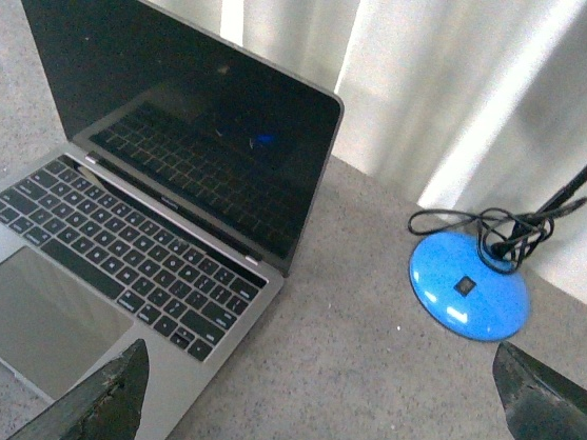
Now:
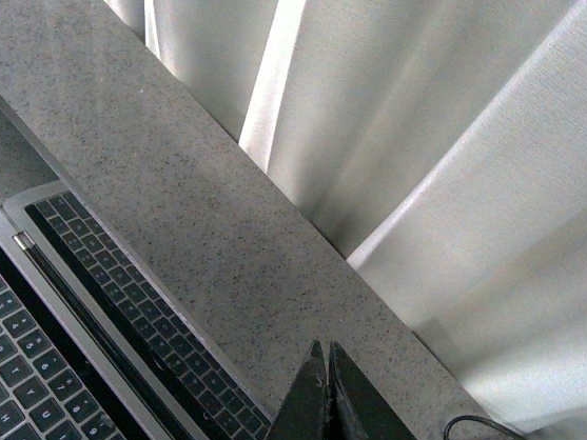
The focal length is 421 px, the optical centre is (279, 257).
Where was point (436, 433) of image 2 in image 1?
[403, 229]
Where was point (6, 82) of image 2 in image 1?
[43, 74]
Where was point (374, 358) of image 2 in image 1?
[349, 194]
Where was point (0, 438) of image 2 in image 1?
[120, 256]
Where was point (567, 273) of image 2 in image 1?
[451, 90]
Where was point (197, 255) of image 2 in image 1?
hidden
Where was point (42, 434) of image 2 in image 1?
[145, 251]
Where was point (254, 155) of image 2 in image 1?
hidden
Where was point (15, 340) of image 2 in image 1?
[109, 208]
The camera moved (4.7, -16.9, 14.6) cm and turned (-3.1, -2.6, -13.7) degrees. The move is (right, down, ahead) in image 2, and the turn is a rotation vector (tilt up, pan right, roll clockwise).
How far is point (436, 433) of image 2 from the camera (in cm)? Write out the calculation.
Match in image 1: (403, 229)
Lens distortion: small
Corrected for the turn = (403, 229) rotated by (3.1, 2.6, 13.7) degrees = (430, 239)
Parallax in y = 239 − 433 = -194 px
Pixels from centre = 239 − 257 = -18 px
Depth = (focal length × move down − pixels from centre × move ahead) ÷ parallax = (421 × (-16.9) − (-18) × 14.6) ÷ (-194) = (-7114.9 − (-262.8)) ÷ (-194) = -6852.1 ÷ (-194) = 35.3 cm
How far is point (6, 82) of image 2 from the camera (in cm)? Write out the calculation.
Match in image 1: (43, 74)
Lens distortion: small
Corrected for the turn = (43, 74) rotated by (3.1, 2.6, 13.7) degrees = (114, 1)
Parallax in x = 114 − 6 = 108 px
Pixels from centre = 114 − 279 = -165 px
Depth = (focal length × move right − pixels from centre × move ahead) ÷ parallax = (421 × 4.7 − (-165) × 14.6) ÷ 108 = (1978.7 − (-2409)) ÷ 108 = 4387.7 ÷ 108 = 40.6 cm
